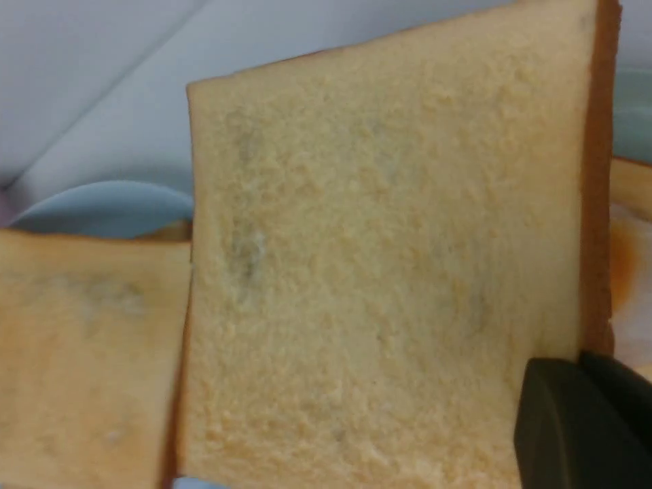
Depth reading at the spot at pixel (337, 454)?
13.5 cm
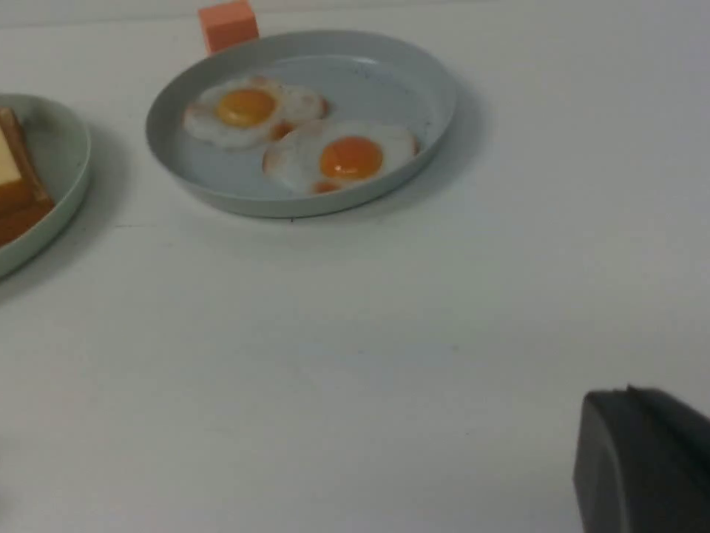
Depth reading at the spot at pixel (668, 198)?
35.5 cm
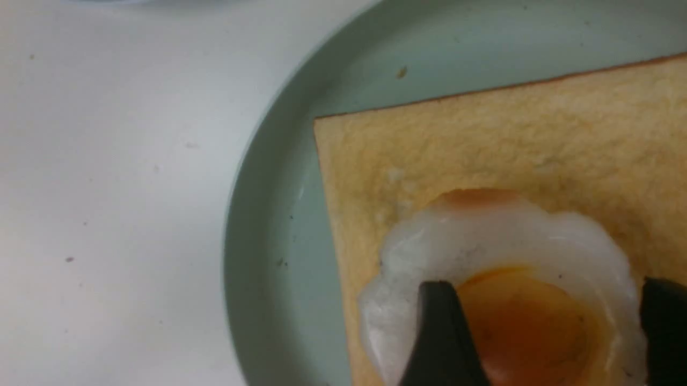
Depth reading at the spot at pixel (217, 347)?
20.0 cm
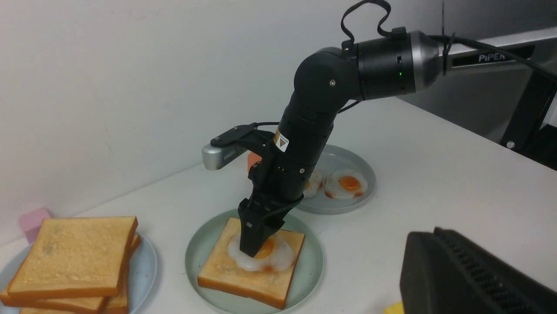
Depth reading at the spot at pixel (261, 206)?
46.2 cm
